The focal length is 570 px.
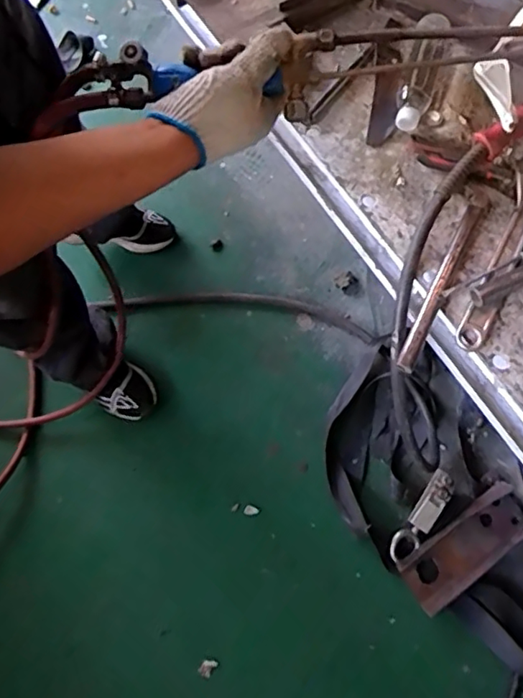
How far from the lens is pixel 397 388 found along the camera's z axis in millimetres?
831

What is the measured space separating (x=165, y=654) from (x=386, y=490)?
582mm

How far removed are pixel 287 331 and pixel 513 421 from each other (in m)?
0.605

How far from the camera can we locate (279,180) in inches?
56.09

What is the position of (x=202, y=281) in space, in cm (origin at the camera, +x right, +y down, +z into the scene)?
(-14.0, -16.4, 135.0)

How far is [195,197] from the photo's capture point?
4.649 feet

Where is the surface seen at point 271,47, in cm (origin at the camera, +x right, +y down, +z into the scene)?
(0.8, -26.5, 47.7)

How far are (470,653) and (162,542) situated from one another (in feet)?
2.270

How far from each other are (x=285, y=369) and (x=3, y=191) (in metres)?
0.928

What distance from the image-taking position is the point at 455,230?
2.577 ft

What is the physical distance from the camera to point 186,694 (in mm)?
1215

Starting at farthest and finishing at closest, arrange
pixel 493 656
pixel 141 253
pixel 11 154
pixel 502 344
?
pixel 141 253 → pixel 493 656 → pixel 502 344 → pixel 11 154

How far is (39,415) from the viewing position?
125.6 cm

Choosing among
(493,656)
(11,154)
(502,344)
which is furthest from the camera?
(493,656)

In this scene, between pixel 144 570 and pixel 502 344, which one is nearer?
pixel 502 344

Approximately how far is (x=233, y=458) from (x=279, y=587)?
27.0 centimetres

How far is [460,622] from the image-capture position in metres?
1.141

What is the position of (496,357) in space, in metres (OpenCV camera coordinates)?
(0.310, 0.011, 0.739)

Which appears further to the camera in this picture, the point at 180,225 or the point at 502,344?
the point at 180,225

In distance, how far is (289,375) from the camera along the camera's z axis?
4.256 feet

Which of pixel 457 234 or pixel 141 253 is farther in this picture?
pixel 141 253

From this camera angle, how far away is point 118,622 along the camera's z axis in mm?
1327

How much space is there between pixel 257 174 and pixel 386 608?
102.9cm
